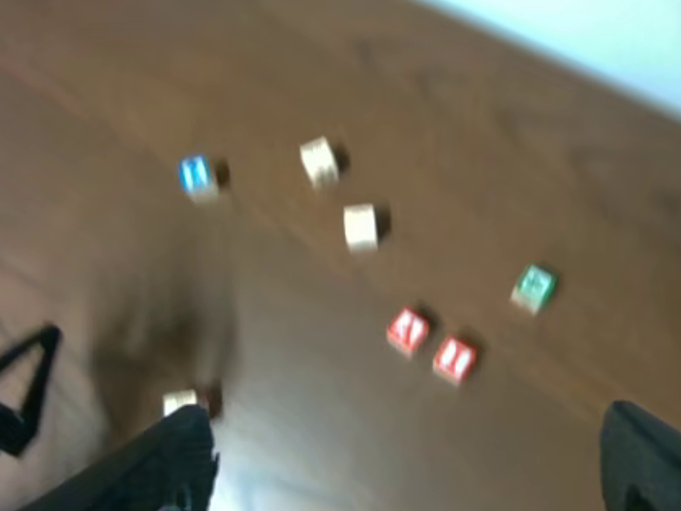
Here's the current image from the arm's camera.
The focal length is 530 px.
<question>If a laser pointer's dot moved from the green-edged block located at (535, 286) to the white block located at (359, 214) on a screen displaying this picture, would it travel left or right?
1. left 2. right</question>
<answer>1</answer>
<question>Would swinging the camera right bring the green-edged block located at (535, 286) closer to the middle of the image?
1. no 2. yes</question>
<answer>2</answer>
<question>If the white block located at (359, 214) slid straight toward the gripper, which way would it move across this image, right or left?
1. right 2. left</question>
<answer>1</answer>
